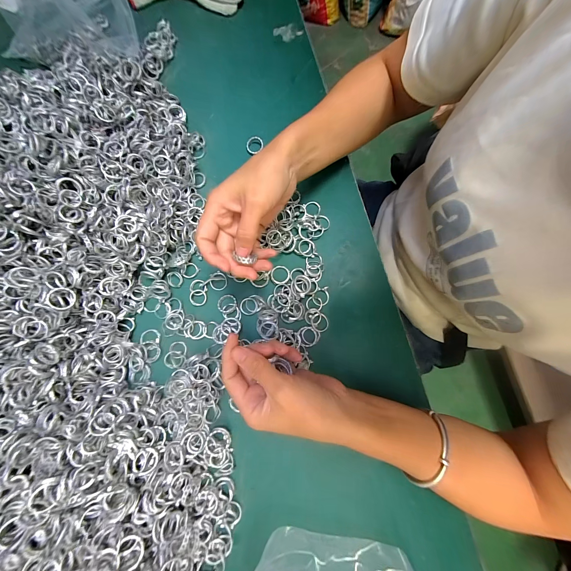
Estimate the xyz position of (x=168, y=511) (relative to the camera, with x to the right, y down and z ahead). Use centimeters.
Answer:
(-11.4, 22.0, 23.3)

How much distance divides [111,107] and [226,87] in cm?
16.1

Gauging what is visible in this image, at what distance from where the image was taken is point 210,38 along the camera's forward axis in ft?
1.237

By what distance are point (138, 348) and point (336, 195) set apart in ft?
1.023

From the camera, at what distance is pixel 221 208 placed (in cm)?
21.3

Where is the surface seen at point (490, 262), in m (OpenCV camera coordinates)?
(0.163, -0.019, 0.192)

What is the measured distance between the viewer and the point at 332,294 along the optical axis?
0.297 metres

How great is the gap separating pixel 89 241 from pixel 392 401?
0.363 metres

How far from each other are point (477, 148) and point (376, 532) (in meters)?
0.374

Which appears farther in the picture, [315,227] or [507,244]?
[315,227]

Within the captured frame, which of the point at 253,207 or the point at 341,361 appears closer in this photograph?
the point at 253,207

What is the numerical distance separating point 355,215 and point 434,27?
0.178 meters

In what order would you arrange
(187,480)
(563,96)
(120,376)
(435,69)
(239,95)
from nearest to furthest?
(563,96), (435,69), (187,480), (120,376), (239,95)

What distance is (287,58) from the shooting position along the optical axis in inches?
14.51

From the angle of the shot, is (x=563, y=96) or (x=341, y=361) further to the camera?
(x=341, y=361)

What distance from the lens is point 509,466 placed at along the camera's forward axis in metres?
0.219

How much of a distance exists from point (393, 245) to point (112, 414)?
0.408 meters

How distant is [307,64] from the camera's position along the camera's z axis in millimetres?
365

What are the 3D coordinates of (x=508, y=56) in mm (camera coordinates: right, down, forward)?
(155, -159, 167)

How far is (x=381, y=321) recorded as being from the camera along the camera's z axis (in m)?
0.292

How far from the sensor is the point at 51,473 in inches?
8.75

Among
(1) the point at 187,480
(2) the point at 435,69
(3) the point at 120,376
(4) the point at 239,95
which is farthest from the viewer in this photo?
(4) the point at 239,95

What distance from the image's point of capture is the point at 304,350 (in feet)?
0.931
